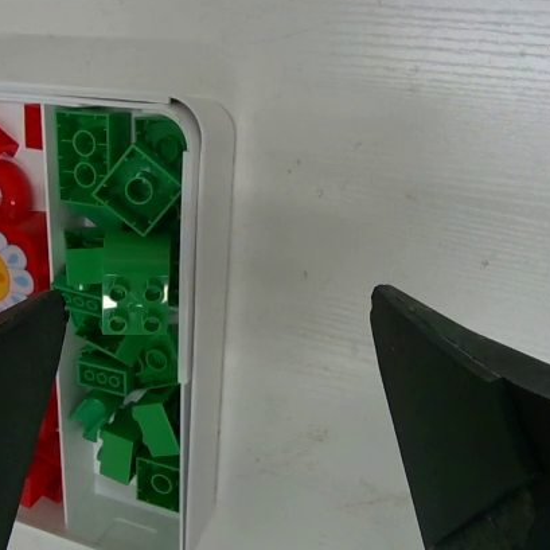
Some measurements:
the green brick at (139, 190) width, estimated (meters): 0.033
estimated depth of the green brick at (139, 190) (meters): 0.255
